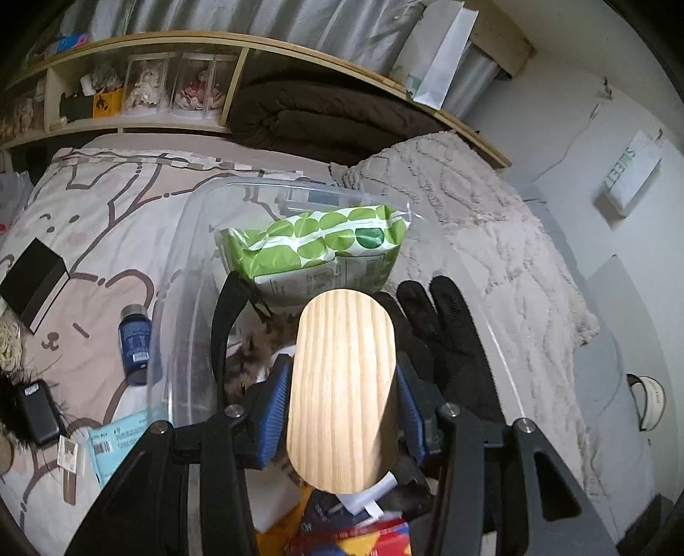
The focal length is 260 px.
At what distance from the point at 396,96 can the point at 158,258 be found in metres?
0.730

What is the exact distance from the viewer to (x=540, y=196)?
0.564 m

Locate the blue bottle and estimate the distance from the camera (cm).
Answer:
[136,342], 22.2 cm

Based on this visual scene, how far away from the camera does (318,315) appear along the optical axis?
0.383 feet

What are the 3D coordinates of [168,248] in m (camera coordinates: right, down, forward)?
(-0.274, -0.070, 0.351)

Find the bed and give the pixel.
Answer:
[86, 223]

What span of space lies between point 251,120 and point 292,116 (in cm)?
10.7

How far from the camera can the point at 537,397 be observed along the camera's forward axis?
295 millimetres

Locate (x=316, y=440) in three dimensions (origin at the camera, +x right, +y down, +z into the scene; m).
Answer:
(-0.008, 0.053, 0.082)

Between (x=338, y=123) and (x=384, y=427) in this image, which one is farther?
(x=338, y=123)

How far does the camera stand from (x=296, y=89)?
0.509 metres

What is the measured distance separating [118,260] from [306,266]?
323mm

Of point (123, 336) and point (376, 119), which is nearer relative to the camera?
point (123, 336)

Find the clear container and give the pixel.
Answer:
(179,273)

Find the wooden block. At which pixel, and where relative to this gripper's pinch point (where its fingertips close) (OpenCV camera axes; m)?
[340, 389], offset (0.001, 0.002, -0.035)

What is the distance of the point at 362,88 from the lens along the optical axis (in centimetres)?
57.5

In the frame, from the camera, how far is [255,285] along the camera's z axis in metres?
0.215

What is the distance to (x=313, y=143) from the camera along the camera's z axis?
2.031ft

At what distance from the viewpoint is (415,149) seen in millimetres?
578

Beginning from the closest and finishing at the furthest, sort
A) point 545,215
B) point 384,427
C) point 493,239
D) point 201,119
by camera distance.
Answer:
point 384,427, point 493,239, point 545,215, point 201,119

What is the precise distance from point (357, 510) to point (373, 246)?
0.226 metres
